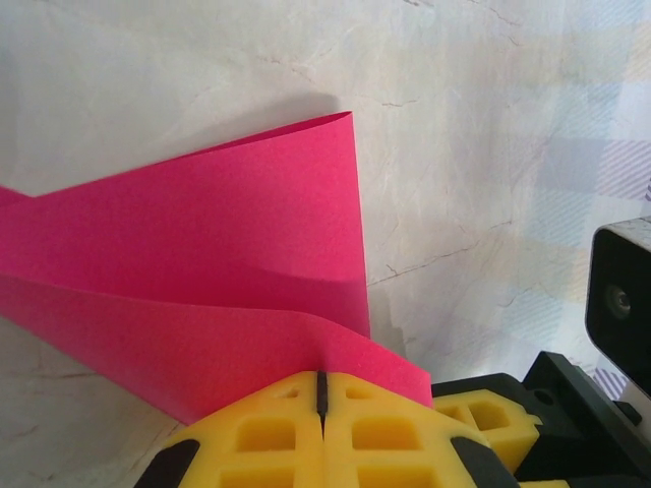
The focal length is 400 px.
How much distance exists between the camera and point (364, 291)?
11.8 cm

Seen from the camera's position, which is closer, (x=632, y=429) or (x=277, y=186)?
(x=277, y=186)

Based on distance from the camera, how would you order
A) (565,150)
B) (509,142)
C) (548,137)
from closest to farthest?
(509,142) → (548,137) → (565,150)

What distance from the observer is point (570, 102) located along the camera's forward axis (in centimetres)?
22.2

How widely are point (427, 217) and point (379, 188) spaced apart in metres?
0.031

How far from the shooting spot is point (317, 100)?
92 mm

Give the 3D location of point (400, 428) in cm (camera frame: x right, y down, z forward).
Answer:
(1.4, 3.3, 7.1)

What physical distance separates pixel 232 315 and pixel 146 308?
0.018 meters

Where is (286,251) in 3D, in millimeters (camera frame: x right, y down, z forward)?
(-8, 1, 93)

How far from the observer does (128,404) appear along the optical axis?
0.249 ft

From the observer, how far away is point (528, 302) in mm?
250

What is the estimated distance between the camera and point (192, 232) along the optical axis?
0.075 meters

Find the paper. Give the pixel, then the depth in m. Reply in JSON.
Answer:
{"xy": [203, 264], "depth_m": 0.079}

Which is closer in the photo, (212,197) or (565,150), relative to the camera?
(212,197)

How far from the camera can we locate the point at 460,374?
0.195 metres

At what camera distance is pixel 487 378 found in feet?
0.448

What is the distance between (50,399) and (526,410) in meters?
0.128

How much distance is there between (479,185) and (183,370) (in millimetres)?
135
